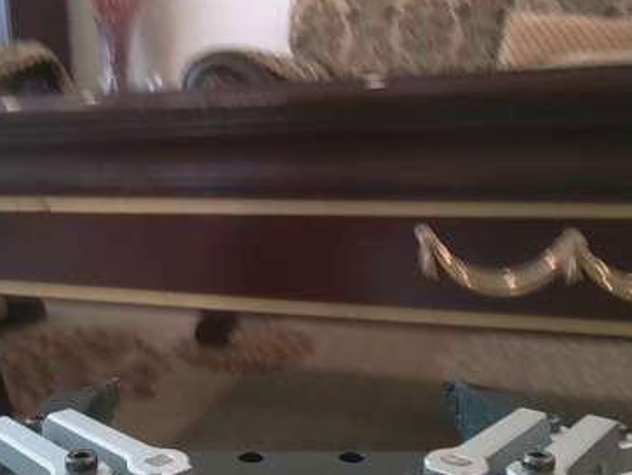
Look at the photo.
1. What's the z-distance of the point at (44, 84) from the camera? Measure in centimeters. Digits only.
157.4
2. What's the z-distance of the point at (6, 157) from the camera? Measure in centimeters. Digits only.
66.3
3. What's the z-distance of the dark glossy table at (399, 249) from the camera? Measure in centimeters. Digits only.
57.6
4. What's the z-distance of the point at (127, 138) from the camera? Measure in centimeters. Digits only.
61.1
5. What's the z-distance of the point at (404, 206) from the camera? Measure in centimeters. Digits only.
56.5
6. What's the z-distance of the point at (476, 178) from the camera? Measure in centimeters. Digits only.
54.3
